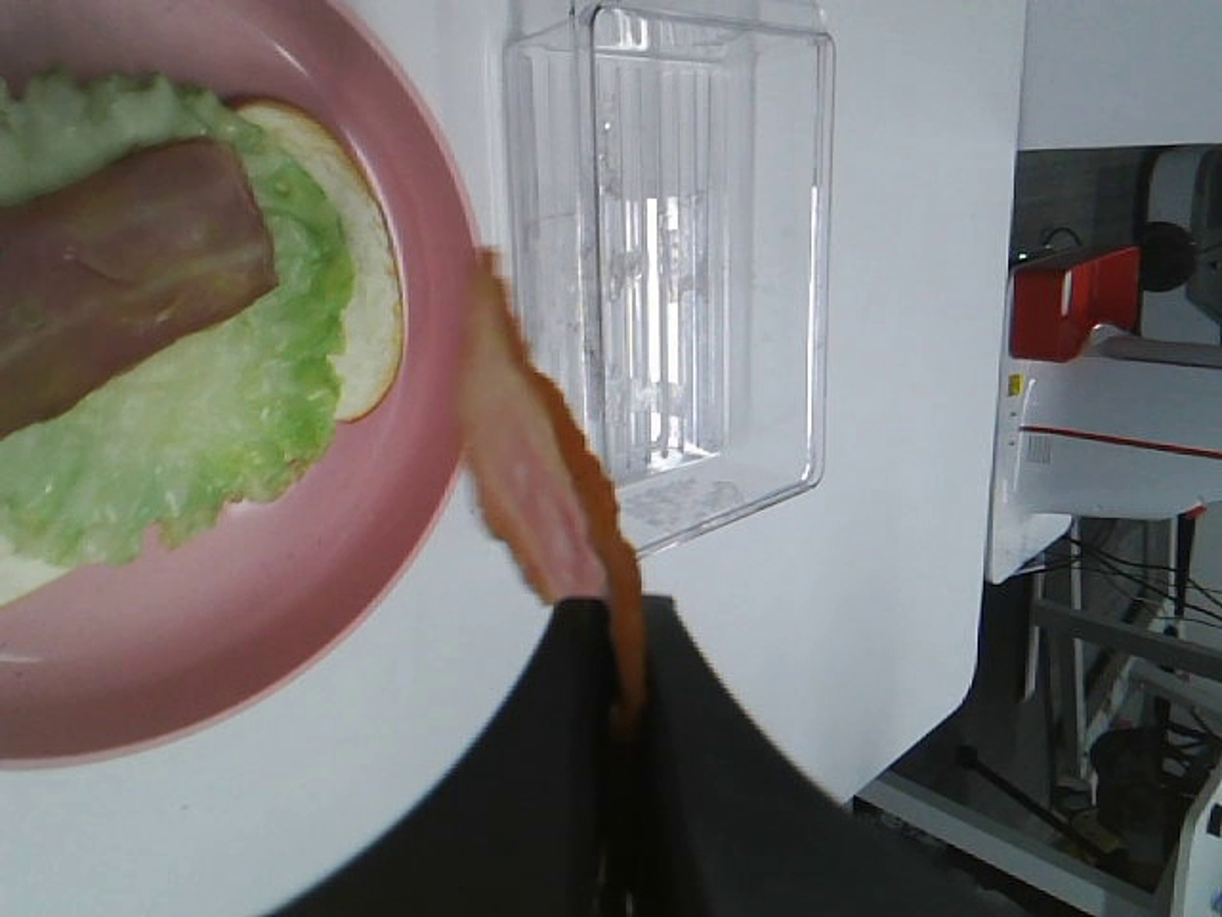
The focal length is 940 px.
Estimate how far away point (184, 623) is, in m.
0.269
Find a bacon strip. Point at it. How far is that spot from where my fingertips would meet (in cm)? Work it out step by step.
Where the fingertips would meet: pixel (606, 664), depth ≈ 12.1 cm
Bacon strip: pixel (138, 256), depth ≈ 22.9 cm
Ahead = object depth - fingertip depth = 22.9 - 12.1 = 10.8 cm
Right of the fingertips ≈ -11.3 cm
Down from the fingertips ≈ -7.0 cm
Straight-line distance = √(ahead² + right² + down²) = √(10.8² + (-11.3)² + (-7.0)²) = 17.1 cm
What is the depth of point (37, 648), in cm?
24.5
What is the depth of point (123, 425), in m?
0.236
